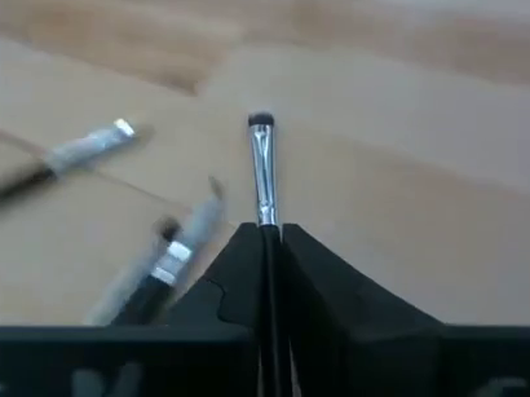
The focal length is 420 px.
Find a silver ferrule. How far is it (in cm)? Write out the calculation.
Position in the image: (71, 155)
Edge pixels: (48, 166), (132, 128)
Span in pixels = sqrt((132 - 48)^2 + (166 - 128)^2) = 92 px
Actual span: about 3.2 cm
Distance = focal length * actual span / span in pixels = 420 * 3.2 / 92 = 14.6 cm
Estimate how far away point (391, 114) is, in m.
0.141
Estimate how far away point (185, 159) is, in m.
0.143
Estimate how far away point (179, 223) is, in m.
0.128
